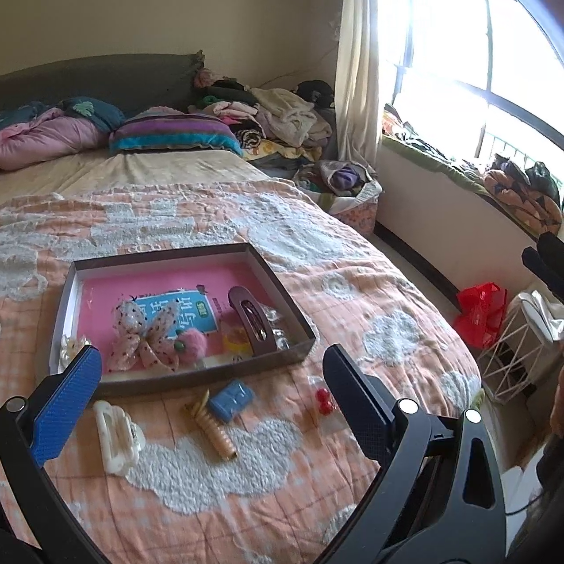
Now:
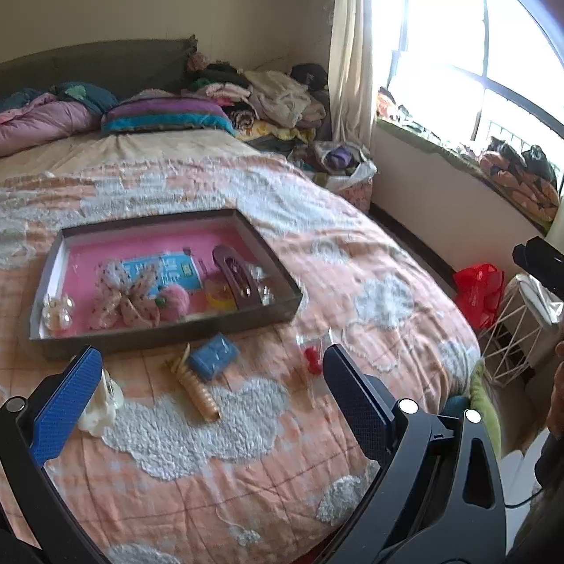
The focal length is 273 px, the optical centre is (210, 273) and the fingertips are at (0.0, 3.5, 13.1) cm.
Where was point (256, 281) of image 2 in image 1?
[270, 323]
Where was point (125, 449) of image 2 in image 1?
[148, 487]
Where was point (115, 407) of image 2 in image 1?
[138, 449]
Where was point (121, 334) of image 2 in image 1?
[142, 379]
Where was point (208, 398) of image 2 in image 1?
[226, 440]
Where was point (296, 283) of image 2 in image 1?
[308, 324]
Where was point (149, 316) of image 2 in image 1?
[168, 360]
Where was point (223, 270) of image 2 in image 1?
[238, 313]
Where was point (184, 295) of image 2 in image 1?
[202, 340]
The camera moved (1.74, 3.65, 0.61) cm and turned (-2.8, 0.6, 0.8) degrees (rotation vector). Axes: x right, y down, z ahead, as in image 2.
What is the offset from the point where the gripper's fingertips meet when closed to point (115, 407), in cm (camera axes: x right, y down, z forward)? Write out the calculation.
In image 1: (138, 449)
Lens distortion: too large to triangulate
Depth ≈ 21.4 cm
Right of the camera ≈ -8.6 cm
Down from the camera ≈ 12.0 cm
Offset = (right, down, depth) - fingertips = (-8.6, 12.0, 21.4) - (0.0, 3.5, 13.1) = (-8.6, 8.5, 8.3) cm
Is that point where the fingertips would close? no
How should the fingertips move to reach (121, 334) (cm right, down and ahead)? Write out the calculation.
In image 1: (142, 379)
Lens distortion: too large to triangulate
Depth ≈ 24.7 cm
Right of the camera ≈ -8.5 cm
Down from the camera ≈ 5.8 cm
Offset = (right, down, depth) - fingertips = (-8.5, 5.8, 24.7) - (0.0, 3.5, 13.1) = (-8.5, 2.3, 11.6) cm
Is that point where the fingertips would close? no
